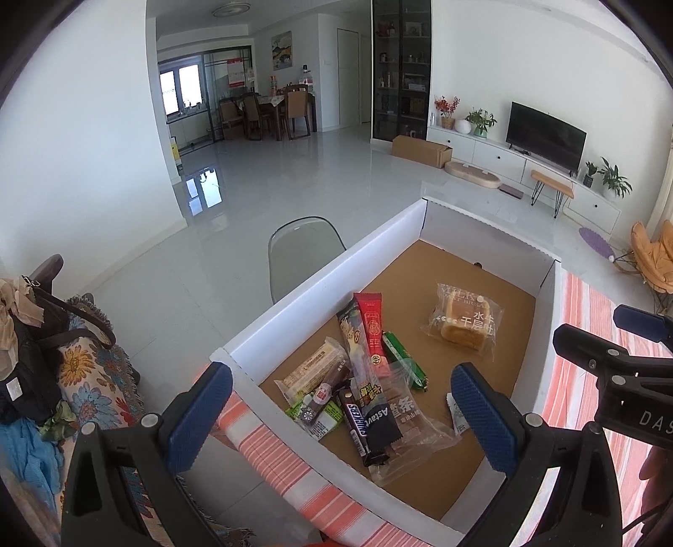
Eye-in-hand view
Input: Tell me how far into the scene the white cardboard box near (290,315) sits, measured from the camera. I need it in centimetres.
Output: 29.3
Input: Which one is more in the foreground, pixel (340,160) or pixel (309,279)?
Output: pixel (309,279)
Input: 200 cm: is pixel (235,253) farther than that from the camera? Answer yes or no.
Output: No.
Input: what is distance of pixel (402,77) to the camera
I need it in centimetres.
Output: 224.3
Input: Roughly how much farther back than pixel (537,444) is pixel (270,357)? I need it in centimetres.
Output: 25.2
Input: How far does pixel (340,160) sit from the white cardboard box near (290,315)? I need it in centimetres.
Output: 265.2
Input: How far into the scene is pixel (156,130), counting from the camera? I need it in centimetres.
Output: 110.5
